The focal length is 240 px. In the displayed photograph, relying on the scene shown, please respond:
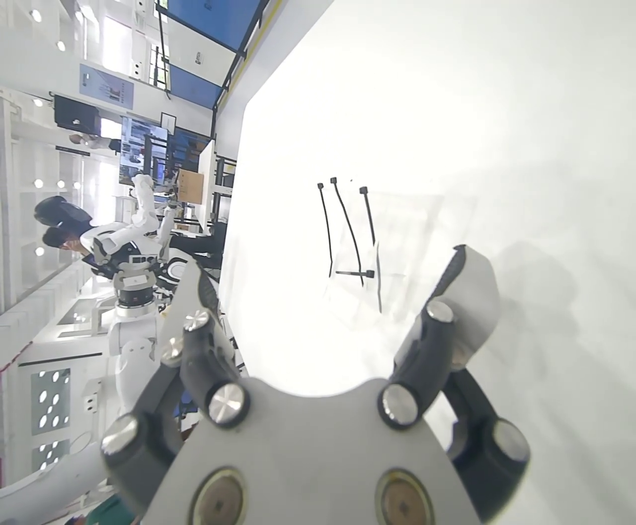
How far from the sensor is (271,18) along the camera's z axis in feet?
7.66

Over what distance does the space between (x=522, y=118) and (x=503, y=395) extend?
142 mm

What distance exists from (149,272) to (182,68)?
499.1 cm

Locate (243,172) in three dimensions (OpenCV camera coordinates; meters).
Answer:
(-0.198, -0.208, 0.585)

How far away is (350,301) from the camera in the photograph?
0.21 m

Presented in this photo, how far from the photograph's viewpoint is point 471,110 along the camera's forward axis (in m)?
0.13

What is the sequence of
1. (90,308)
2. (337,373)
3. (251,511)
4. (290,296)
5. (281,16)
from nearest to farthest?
1. (251,511)
2. (337,373)
3. (290,296)
4. (281,16)
5. (90,308)

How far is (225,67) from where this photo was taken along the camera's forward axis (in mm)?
3569

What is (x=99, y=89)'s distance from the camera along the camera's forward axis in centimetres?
404.8

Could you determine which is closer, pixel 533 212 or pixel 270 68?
pixel 533 212

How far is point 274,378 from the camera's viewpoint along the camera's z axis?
329 mm

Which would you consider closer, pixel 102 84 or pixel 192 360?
pixel 192 360

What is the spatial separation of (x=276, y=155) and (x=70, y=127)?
6.22 metres

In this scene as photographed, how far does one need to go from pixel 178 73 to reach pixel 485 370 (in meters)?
5.62

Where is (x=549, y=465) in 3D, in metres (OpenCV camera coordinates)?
(0.103, 0.096, 0.098)

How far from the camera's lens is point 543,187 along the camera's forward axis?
0.11 metres

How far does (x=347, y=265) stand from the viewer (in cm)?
21.7
